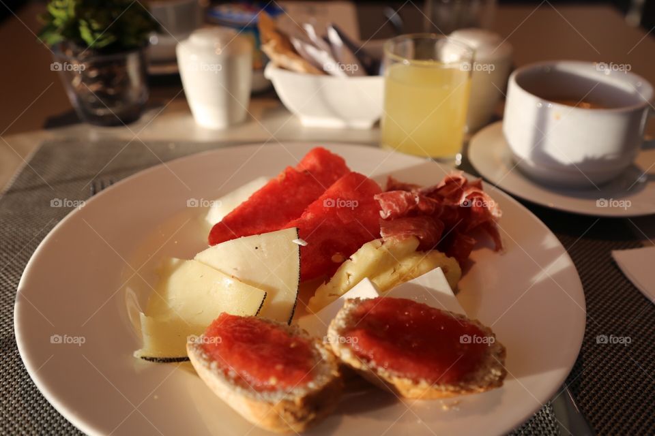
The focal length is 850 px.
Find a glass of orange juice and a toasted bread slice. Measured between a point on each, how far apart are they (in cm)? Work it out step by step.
Glass of orange juice: pixel (426, 96), depth: about 56.2 cm
Toasted bread slice: pixel (409, 385), depth: about 35.3 cm
Difference in the image plane: about 15.3 cm
Depth difference = 56.2 - 35.3 = 20.9 cm
Total distance = sqrt(difference in the image plane^2 + depth difference^2) = sqrt(15.3^2 + 20.9^2) = 25.9 cm
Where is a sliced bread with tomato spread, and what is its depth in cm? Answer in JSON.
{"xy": [416, 349], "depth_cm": 36.3}
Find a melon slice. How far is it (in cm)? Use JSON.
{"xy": [282, 197], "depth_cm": 46.2}
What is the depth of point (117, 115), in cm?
64.2
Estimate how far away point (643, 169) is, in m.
0.544
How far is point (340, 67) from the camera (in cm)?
60.6
